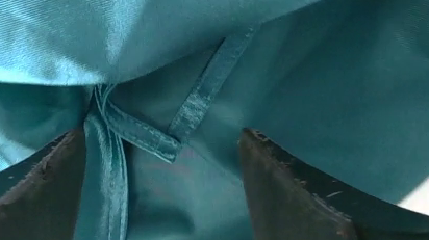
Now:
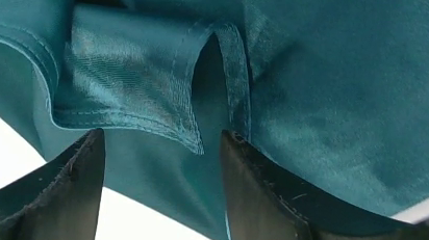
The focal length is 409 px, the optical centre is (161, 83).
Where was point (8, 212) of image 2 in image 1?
on the gripper
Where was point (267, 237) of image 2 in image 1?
on the gripper
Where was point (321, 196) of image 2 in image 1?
on the gripper
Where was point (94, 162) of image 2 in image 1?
on the gripper
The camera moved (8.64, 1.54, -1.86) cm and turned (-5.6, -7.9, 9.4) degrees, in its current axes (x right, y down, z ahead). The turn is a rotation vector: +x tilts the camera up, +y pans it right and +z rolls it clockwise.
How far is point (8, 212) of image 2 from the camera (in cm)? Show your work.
Same point in image 1: it moves with the camera, so can't triangulate
Depth by eye ≈ 7.4 cm
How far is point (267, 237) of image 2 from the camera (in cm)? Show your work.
Same point in image 1: it moves with the camera, so can't triangulate
Depth by eye ≈ 8.0 cm
